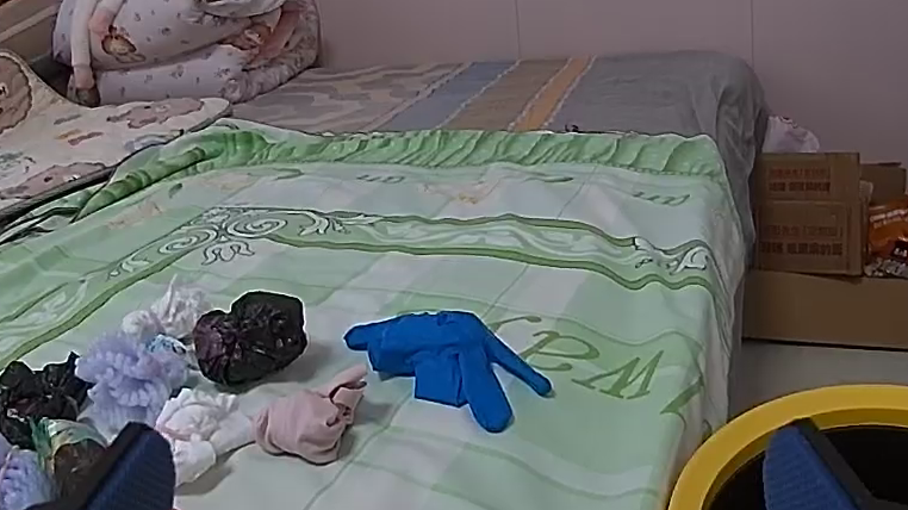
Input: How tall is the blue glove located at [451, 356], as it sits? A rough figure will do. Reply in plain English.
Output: In this pose, the height of the blue glove located at [451, 356] is 1 inch.
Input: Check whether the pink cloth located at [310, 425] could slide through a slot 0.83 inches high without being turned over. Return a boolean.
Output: false
